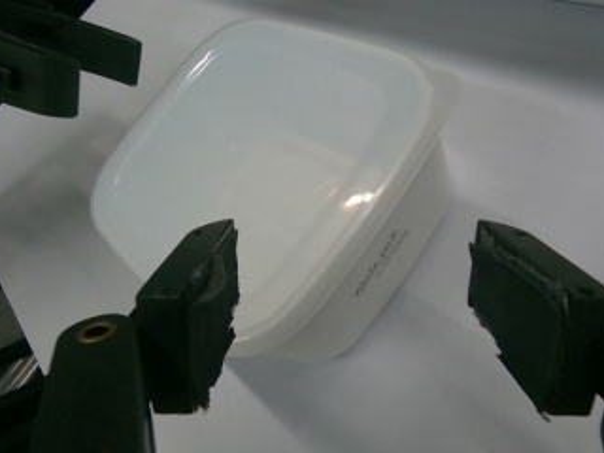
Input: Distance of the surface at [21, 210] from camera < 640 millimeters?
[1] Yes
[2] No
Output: 1
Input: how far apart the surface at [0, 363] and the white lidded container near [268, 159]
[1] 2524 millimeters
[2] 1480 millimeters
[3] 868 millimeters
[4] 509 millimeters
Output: 2
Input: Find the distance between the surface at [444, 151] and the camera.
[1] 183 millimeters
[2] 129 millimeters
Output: 1
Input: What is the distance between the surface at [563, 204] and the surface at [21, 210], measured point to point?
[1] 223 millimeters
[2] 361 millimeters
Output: 2
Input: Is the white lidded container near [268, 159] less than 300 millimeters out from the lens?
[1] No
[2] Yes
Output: 2
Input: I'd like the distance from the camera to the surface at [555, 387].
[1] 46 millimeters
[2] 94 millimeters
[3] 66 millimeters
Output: 3
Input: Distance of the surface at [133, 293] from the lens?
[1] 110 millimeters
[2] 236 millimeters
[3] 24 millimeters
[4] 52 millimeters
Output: 2
